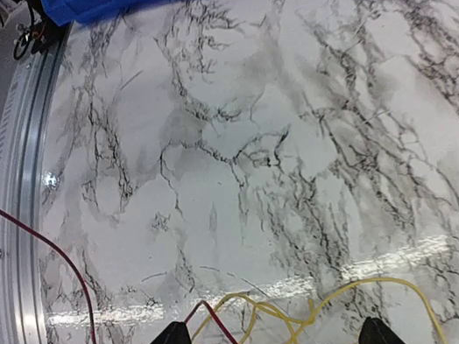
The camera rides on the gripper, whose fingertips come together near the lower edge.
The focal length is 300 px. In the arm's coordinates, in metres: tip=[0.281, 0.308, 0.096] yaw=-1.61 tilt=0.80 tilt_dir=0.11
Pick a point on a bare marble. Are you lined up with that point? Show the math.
Bare marble: pixel (283, 143)
Where the gripper would land, going straight down: (296, 315)
Gap right in the image: about -0.005 m
Gap up in the image: about 0.114 m
Image right, in the arm's axes = (cos(yaw), sin(yaw)) = (cos(-1.61), sin(-1.61)) = (-0.039, -0.999)
Image up, in the arm's axes = (-sin(yaw), cos(yaw)) = (0.999, -0.039)
Move = gap right * image right + gap up * image up = -0.005 * (-0.039, -0.999) + 0.114 * (0.999, -0.039) = (0.114, 0.001) m
Goal = tip + move = (0.281, 0.308) + (0.114, 0.001) = (0.395, 0.309) m
Length of the move = sqrt(0.114^2 + 0.001^2) = 0.114 m
Lined up (within 0.02 m)? 0.114 >= 0.02, so no
